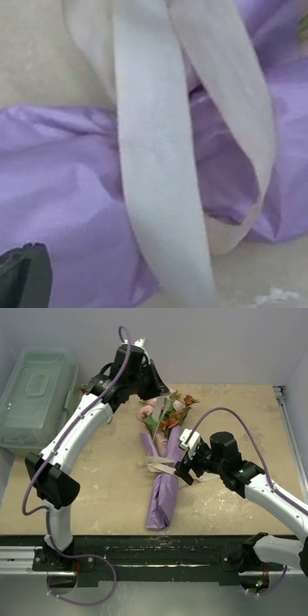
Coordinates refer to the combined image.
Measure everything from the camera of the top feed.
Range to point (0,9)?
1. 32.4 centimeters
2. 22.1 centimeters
1. 32.4 centimeters
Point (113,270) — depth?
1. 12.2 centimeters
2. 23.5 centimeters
2. 23.5 centimeters
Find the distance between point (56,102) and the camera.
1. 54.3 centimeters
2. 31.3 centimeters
2. 31.3 centimeters
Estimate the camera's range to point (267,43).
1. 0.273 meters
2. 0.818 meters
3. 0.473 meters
1. 0.273 meters
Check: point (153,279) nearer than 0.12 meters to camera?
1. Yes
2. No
2. No
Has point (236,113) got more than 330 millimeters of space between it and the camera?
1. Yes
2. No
2. No
